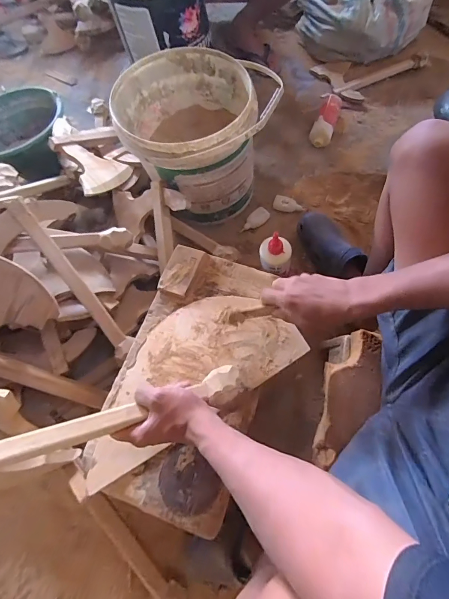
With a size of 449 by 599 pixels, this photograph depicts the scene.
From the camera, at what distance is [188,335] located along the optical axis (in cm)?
61.9

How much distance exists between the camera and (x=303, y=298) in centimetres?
46.1

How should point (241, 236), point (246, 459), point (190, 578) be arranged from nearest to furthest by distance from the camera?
point (246, 459) → point (190, 578) → point (241, 236)

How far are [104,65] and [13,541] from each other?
1.407m

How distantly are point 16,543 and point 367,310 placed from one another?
819 millimetres

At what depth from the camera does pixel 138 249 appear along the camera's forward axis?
0.782 m

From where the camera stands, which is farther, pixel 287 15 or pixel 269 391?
pixel 287 15

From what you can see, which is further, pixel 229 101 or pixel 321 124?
pixel 321 124

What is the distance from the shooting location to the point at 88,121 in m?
1.106

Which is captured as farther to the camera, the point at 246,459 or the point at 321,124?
the point at 321,124

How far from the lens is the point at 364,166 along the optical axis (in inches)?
35.17

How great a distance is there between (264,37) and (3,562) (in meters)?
1.748

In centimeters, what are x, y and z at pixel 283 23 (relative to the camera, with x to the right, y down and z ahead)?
(23.5, -111.1, 111.4)

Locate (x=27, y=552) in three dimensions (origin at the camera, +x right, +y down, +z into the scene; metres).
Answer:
(-0.359, 0.455, 0.822)

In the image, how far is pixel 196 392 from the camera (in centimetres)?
53.8

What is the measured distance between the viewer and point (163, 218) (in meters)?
0.737

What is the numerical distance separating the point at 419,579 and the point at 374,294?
26.5cm

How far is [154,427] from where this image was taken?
495 mm

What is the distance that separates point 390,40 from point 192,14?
0.685 meters

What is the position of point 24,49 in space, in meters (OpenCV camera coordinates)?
(-0.772, -0.984, 1.235)

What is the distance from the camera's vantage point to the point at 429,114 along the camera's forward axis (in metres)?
0.933

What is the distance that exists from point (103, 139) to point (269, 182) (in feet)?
1.511

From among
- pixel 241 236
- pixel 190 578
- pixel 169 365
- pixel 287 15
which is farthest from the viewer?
pixel 287 15
